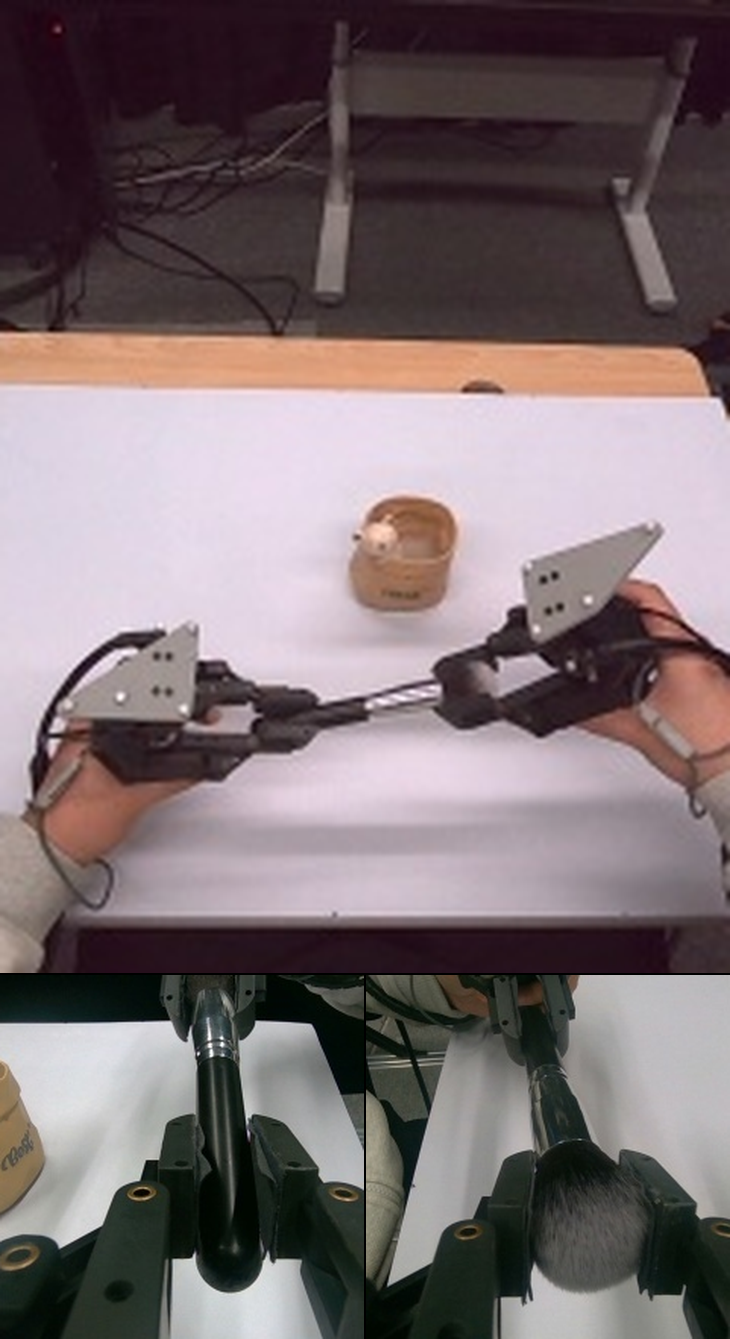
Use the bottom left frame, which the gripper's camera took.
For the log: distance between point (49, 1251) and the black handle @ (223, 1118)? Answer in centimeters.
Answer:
~6.8 cm.
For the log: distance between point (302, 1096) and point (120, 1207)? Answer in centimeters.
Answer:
~28.6 cm.
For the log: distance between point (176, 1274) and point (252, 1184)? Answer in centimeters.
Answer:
~10.1 cm.
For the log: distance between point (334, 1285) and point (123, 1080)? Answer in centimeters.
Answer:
~33.6 cm.
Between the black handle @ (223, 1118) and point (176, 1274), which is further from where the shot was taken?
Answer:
Point (176, 1274).
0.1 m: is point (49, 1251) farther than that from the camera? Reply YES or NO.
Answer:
NO.
